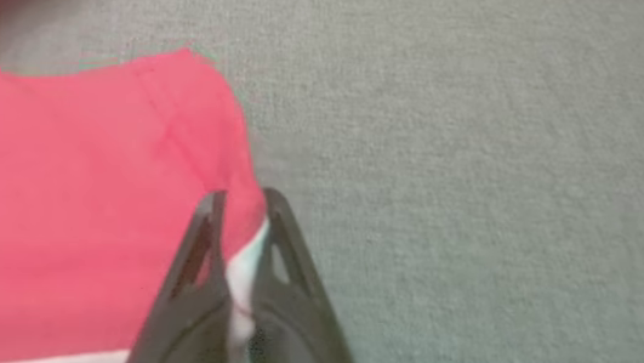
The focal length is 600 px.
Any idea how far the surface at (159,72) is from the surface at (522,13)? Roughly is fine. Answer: 18 centimeters
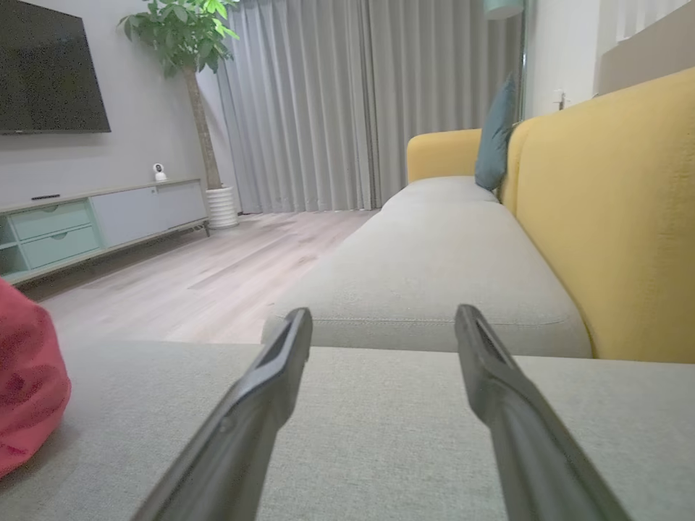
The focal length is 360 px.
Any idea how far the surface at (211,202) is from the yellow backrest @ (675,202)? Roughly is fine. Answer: 341 centimeters
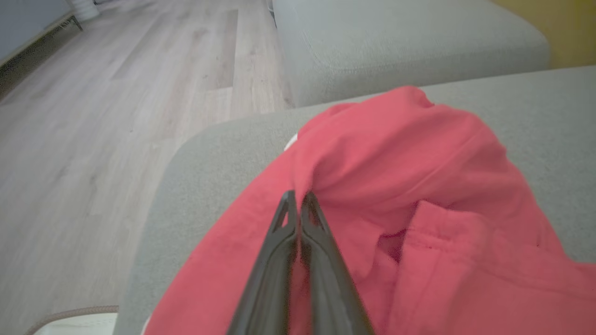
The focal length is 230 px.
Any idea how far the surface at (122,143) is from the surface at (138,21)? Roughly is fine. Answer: 173 centimeters
